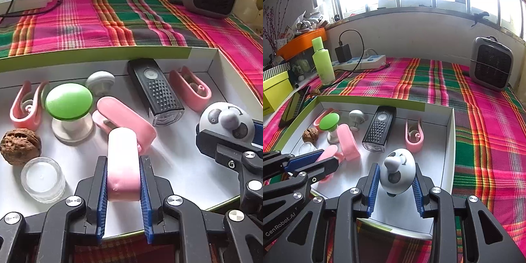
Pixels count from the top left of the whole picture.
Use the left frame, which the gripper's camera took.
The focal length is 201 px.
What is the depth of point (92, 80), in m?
0.162
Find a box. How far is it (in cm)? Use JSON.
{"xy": [89, 52], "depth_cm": 17.1}
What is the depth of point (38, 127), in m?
0.151
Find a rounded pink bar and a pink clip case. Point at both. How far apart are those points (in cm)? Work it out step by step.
Rounded pink bar: pixel (122, 163), depth ~ 10.6 cm
Pink clip case: pixel (126, 122), depth ~ 13.6 cm
Offset across the image ~ 2.0 cm
Depth offset = 13.6 - 10.6 = 3.0 cm
Total distance = sqrt(offset across the image**2 + depth offset**2) = sqrt(2.0**2 + 3.0**2) = 3.6 cm
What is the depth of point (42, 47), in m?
0.221
